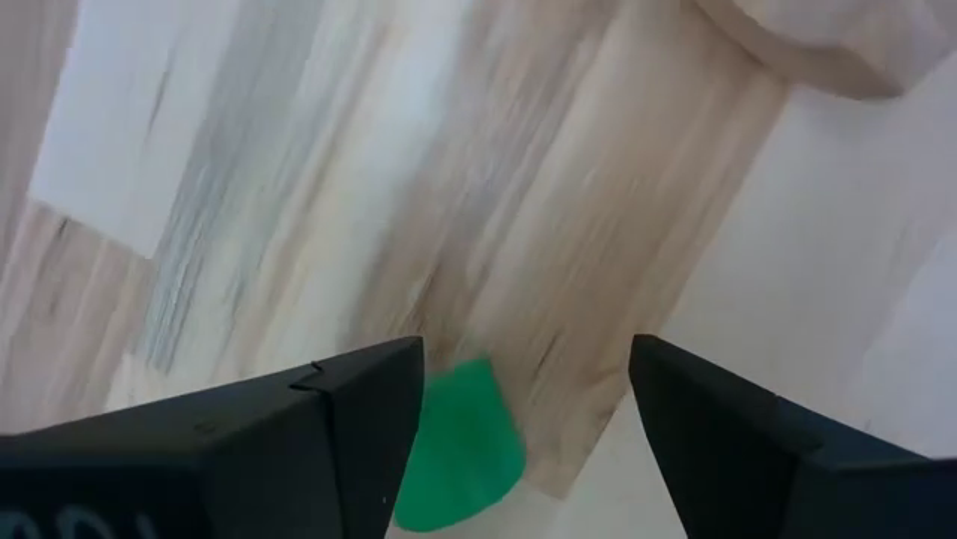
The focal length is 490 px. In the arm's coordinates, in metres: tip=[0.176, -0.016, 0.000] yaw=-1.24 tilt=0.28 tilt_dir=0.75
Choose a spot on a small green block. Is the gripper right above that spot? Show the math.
Small green block: at (455, 448)
Going straight down, the gripper lands at: (530, 342)
Offset right in the image ≈ -0.018 m
Offset up in the image ≈ -0.024 m
Image right, in the arm's axes = (cos(yaw), sin(yaw)) = (cos(-1.24), sin(-1.24)) = (0.325, -0.946)
Image up, in the arm's axes = (-sin(yaw), cos(yaw)) = (0.946, 0.325)
Move = offset right · image right + offset up · image up = -0.018 · (0.325, -0.946) + (-0.024) · (0.946, 0.325) = (-0.029, 0.009) m
New position = tip + move = (0.176, -0.016) + (-0.029, 0.009) = (0.147, -0.007) m
Length of the move = √((-0.029)² + 0.009²) = 0.030 m
Lined up (within 0.02 m)? 0.030 ≥ 0.02, so no
